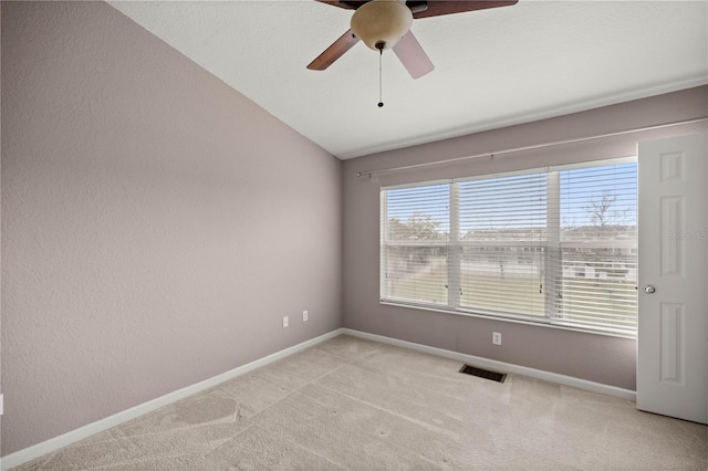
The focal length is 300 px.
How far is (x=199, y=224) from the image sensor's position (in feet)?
8.80

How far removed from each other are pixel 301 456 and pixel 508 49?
302 centimetres

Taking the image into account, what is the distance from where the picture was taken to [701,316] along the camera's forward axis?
2141mm

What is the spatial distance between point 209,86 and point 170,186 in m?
0.98

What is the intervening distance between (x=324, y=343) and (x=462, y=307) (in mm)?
1733

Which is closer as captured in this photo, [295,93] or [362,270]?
[295,93]

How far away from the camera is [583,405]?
2396 mm

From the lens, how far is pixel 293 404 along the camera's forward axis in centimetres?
243

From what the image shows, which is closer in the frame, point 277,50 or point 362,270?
point 277,50

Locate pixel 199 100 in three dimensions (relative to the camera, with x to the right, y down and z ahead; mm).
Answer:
(-1352, -1187, 2670)

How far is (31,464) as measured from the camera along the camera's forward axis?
178 cm

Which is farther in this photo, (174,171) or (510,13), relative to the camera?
(174,171)

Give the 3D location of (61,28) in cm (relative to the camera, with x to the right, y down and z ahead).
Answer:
(-189, -134, 196)

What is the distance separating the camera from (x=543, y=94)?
2564mm

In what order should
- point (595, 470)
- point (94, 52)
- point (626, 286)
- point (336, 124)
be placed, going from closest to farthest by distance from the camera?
1. point (595, 470)
2. point (94, 52)
3. point (626, 286)
4. point (336, 124)

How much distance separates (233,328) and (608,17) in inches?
143

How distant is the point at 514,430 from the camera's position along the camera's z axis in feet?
6.84

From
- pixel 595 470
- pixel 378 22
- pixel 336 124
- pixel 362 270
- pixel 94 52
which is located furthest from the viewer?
pixel 362 270

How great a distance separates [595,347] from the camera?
8.59ft

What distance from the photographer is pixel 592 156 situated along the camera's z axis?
265 centimetres

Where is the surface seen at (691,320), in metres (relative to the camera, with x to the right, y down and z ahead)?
(2.41, 0.60, 2.17)

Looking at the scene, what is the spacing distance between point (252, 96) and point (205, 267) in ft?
5.64

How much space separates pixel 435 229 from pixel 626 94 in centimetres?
198
